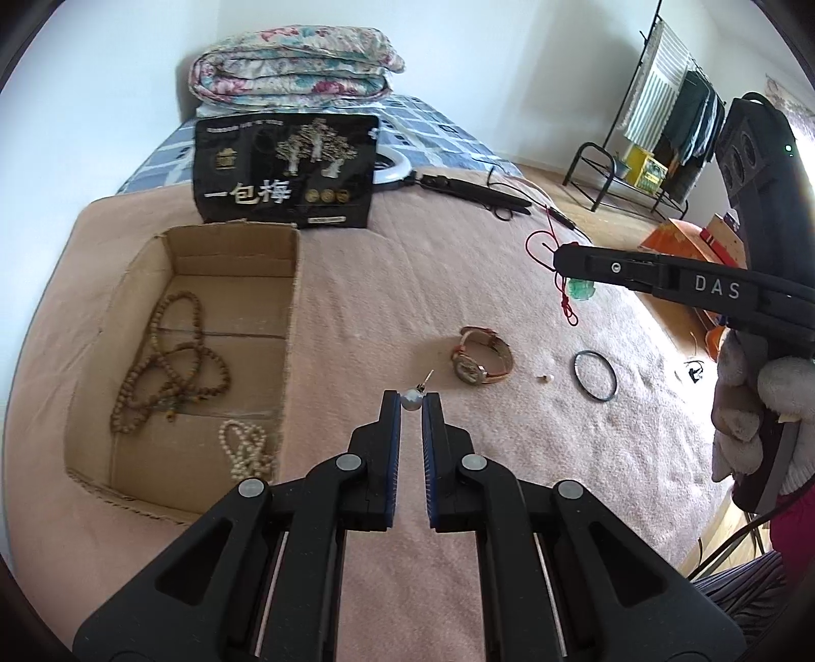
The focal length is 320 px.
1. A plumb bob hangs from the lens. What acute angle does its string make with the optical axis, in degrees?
40
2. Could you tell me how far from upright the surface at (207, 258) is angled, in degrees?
15
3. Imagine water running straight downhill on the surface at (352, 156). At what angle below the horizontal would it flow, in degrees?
64
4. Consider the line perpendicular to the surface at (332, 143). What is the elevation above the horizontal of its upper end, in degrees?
9
